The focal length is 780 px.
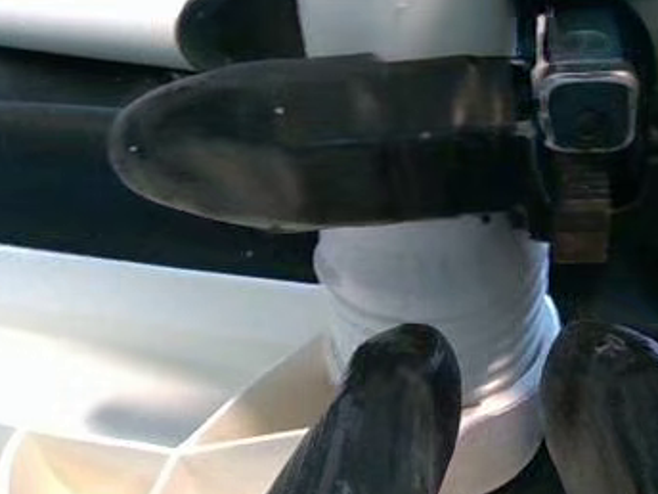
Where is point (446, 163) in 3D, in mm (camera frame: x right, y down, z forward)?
(17, -12, 109)

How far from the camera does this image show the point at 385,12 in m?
0.113

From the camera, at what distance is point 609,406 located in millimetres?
75

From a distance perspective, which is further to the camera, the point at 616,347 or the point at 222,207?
the point at 222,207

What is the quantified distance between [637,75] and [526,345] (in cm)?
7.5

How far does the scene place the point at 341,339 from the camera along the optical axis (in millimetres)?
158

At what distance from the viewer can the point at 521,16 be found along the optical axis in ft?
0.366

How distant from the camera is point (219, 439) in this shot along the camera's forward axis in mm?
152

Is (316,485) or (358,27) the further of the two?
(358,27)

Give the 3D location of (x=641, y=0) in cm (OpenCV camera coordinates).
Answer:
(4.3, -3.4, 10.1)

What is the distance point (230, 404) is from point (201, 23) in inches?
3.07

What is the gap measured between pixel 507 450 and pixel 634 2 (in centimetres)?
9.8

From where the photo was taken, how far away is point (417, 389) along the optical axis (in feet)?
0.270

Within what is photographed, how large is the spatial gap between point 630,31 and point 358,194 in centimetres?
4.5

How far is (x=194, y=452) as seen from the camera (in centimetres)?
14.8

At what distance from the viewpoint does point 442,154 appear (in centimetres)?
10.8

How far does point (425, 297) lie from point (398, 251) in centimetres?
1.1

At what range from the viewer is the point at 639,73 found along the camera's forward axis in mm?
102

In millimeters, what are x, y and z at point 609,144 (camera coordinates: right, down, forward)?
(36, -13, 96)

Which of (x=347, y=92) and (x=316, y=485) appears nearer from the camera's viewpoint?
(x=316, y=485)
